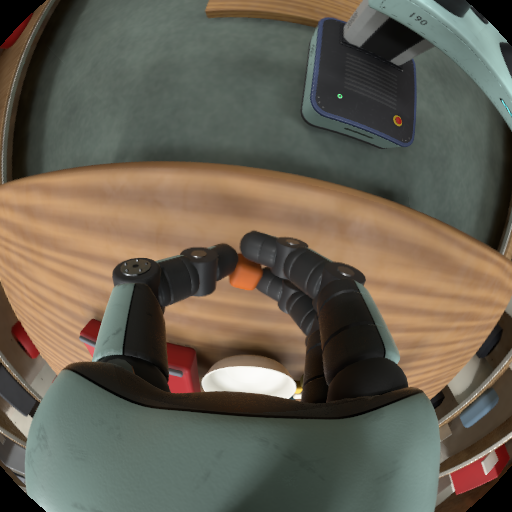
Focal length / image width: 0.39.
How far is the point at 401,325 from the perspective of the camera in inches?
10.49

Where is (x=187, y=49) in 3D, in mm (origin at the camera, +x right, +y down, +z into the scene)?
(-359, -1082, 592)

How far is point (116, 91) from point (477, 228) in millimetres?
2809

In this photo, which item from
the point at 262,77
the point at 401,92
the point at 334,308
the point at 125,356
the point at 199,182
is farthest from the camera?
the point at 262,77

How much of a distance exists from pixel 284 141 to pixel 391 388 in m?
0.983

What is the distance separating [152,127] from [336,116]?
34.34 inches

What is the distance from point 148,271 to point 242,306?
0.563ft

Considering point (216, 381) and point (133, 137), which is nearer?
point (216, 381)

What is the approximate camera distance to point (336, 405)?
0.033m

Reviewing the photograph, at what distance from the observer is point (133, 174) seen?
0.179 m

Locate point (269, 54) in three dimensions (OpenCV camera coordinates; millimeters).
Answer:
(67, -996, 622)

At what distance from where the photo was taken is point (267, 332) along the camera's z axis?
266 mm

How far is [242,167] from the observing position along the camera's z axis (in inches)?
7.37

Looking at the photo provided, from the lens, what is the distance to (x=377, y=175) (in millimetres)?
866

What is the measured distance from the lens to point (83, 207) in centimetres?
19.3

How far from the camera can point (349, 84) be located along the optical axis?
0.490 metres

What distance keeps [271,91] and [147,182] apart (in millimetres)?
903

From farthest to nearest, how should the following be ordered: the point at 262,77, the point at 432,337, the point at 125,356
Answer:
1. the point at 262,77
2. the point at 432,337
3. the point at 125,356

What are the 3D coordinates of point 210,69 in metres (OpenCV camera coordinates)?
(-0.225, -0.923, 0.661)

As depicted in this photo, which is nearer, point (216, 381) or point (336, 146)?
point (216, 381)

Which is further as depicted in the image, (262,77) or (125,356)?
(262,77)

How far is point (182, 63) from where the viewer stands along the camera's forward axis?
63.3 centimetres

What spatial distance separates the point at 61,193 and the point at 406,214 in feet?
1.547
